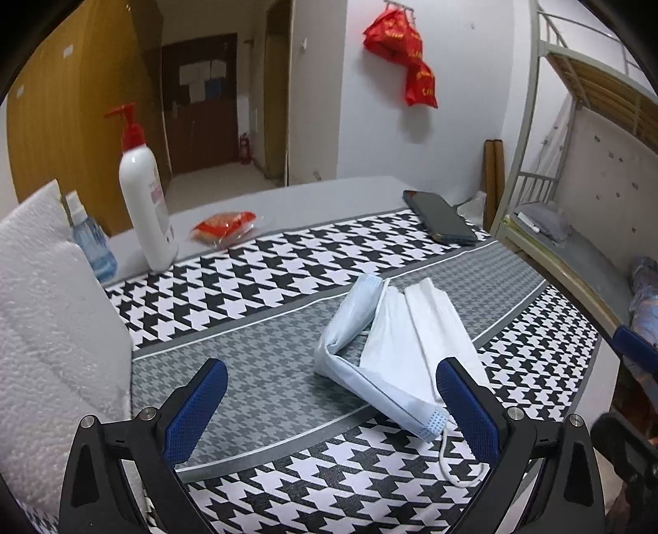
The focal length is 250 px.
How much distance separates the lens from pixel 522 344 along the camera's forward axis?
0.651 ft

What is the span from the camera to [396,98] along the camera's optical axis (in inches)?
42.26

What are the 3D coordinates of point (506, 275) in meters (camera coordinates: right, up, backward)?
(0.235, 0.014, -0.279)

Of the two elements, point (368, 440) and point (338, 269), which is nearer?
point (368, 440)

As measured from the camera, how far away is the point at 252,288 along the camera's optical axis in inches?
9.54

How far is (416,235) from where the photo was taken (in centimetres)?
33.4

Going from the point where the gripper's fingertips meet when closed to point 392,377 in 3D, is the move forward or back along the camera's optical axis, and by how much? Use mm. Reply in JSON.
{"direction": "forward", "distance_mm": 43}

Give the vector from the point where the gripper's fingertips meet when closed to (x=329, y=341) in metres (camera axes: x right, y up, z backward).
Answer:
(-0.001, 0.002, -0.016)

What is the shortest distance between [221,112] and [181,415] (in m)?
3.814

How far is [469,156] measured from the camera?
5.135 feet

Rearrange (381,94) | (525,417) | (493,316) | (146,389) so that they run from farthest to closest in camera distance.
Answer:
(381,94)
(493,316)
(146,389)
(525,417)

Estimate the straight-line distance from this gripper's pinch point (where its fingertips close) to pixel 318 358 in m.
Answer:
0.021

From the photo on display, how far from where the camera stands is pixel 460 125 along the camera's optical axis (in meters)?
1.344

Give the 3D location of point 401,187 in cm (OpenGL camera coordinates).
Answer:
(14.6, 20.3, -47.9)

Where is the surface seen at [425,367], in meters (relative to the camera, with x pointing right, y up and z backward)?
(0.073, -0.064, -0.180)

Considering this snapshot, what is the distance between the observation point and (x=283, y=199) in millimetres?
401

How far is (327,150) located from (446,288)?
1.279 m

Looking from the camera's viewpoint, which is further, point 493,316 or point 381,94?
point 381,94

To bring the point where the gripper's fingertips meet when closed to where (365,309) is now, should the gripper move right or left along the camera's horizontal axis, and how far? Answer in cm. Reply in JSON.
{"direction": "right", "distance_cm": 2.6}

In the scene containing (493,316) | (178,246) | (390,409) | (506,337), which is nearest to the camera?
(390,409)

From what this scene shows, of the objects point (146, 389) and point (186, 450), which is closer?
point (186, 450)

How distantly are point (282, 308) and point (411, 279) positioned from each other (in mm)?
138

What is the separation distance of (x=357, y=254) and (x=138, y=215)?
0.251 metres

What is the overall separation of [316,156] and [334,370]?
1532 millimetres

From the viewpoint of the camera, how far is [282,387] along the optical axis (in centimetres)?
16.8

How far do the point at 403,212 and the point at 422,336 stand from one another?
0.252 metres

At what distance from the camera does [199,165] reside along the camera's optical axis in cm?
297.9
